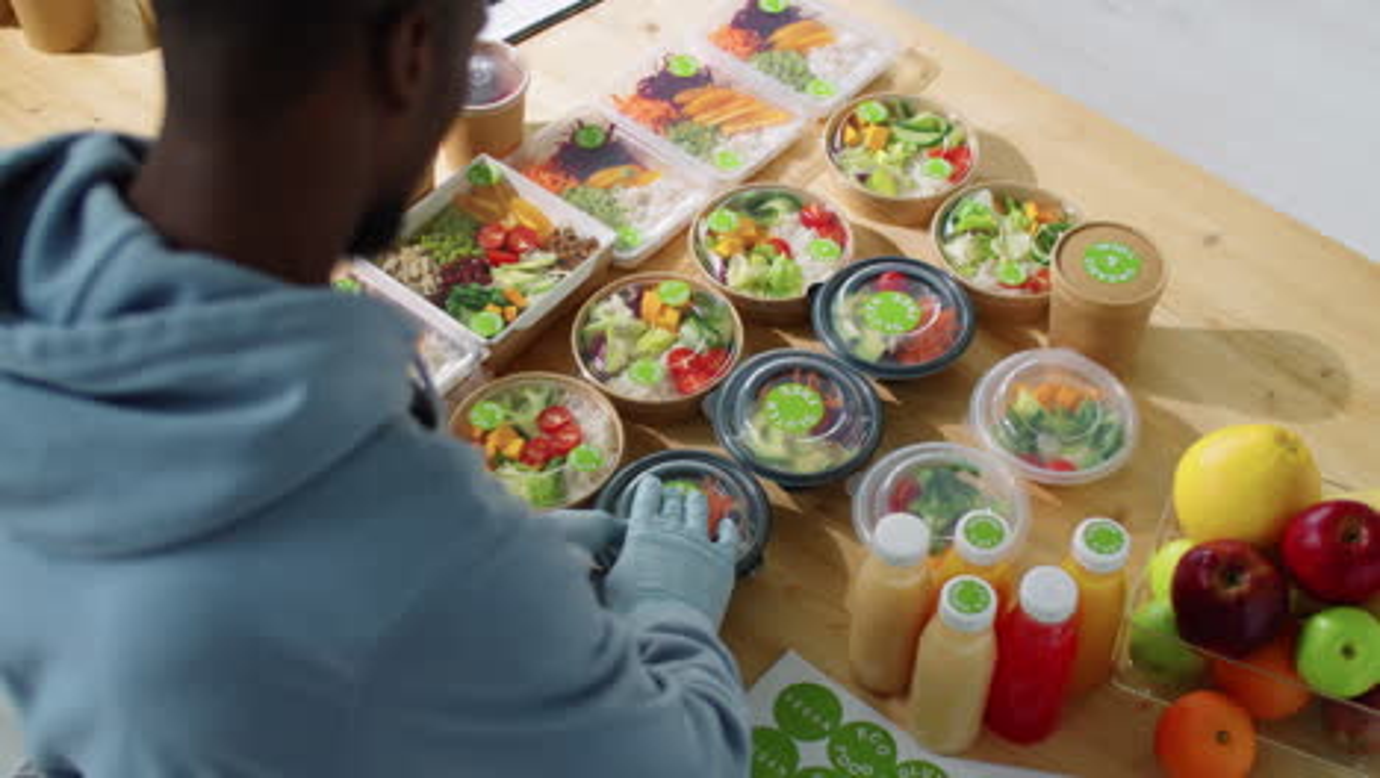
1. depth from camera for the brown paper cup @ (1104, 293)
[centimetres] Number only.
176.4
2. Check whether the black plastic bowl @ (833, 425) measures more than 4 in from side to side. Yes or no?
yes
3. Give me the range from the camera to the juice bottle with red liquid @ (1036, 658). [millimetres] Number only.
1538
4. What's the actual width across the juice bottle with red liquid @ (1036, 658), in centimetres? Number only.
5.4
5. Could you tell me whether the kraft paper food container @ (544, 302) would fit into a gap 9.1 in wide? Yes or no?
yes
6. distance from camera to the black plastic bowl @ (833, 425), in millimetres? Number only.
1747
